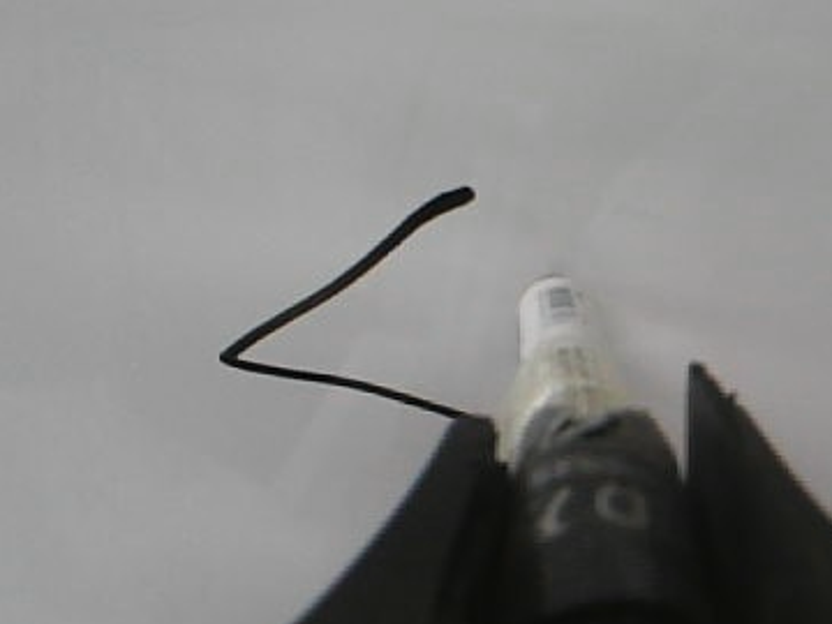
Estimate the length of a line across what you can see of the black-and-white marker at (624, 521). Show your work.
Actual size ≈ 1.6 cm
Endpoints: (511, 521), (689, 521)
Apparent size = 689 − 511 = 178 px
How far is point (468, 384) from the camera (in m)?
0.252
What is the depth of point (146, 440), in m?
0.282
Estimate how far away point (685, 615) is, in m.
0.087
